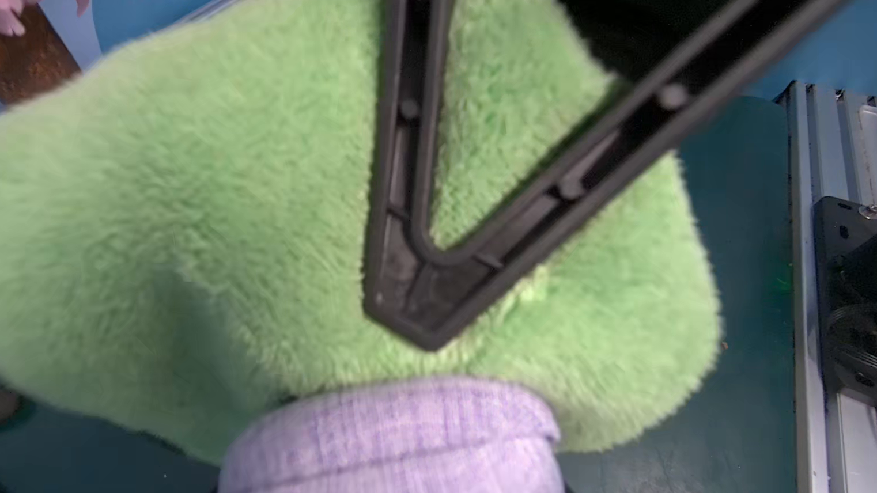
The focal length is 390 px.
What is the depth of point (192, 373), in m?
0.071
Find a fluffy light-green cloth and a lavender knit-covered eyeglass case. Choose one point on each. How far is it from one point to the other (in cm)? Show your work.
Fluffy light-green cloth: pixel (176, 215), depth ≈ 6.2 cm
Lavender knit-covered eyeglass case: pixel (386, 466), depth ≈ 5.7 cm
Difference across the image ≈ 4.8 cm
Depth difference = 6.2 - 5.7 = 0.5 cm
Distance = √(difference across the image² + depth difference²) = √(4.8² + 0.5²) = 4.8 cm
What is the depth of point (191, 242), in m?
0.062
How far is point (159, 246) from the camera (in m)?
0.063
